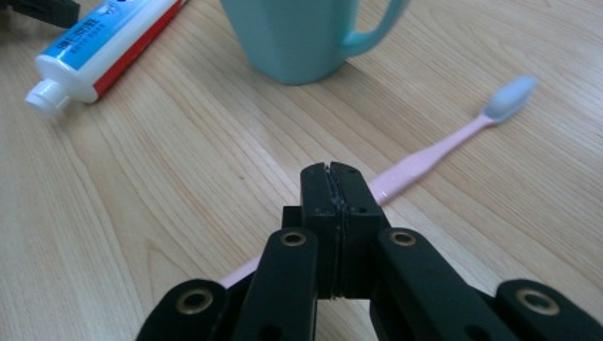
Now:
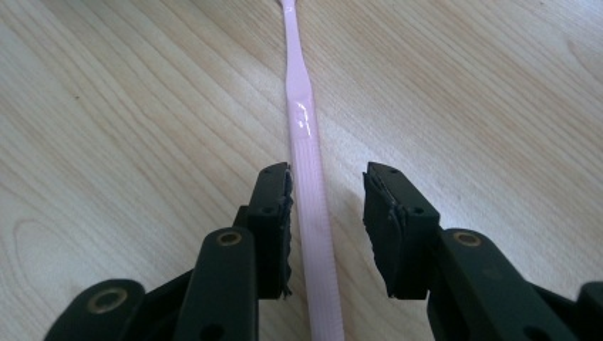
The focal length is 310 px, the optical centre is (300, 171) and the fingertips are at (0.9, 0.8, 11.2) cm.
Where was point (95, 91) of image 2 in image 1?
[259, 173]
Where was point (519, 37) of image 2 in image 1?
out of view
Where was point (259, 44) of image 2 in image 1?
[415, 143]
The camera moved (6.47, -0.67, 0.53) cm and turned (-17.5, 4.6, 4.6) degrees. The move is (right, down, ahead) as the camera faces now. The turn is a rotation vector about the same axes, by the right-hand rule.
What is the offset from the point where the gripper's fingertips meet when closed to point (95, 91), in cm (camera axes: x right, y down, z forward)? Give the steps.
Match in image 1: (259, 173)
Lens distortion: small
Without the rotation = (259, 173) rotated by (17.5, -4.6, -4.6) degrees = (227, 79)
Parallax in x = 227 - 95 = 132 px
Pixels from centre = 227 - 300 = -73 px
Depth = (focal length * move right - pixels from centre * move ahead) / parallax = (310 * 6.47 - (-73) * 0.53) / 132 = (2005.7 - (-38.69)) / 132 = 2044.39 / 132 = 15.5 cm
Right of the camera = (x - centre x) * depth / focal length = (95 - 300) * 15.5 / 310 = -10.2 cm
Down from the camera = (y - centre y) * depth / focal length = (91 - 171) * 15.5 / 310 = -4.0 cm
Offset = (right, down, depth) - fingertips = (-10.2, -4.0, 15.5) - (0.9, 0.8, 11.2) = (-11.1, -4.8, 4.3) cm
If I closed now, would that point be between the fingertips? no
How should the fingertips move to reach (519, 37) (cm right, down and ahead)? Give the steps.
Match in image 1: out of view, so can't triangulate
Depth by eye ~ 14.0 cm
Right of the camera ~ 10.1 cm
Down from the camera ~ -6.1 cm
Offset = (right, down, depth) - fingertips = (10.1, -6.1, 14.0) - (0.9, 0.8, 11.2) = (9.2, -6.9, 2.8) cm
If I closed now, would that point be between the fingertips? no
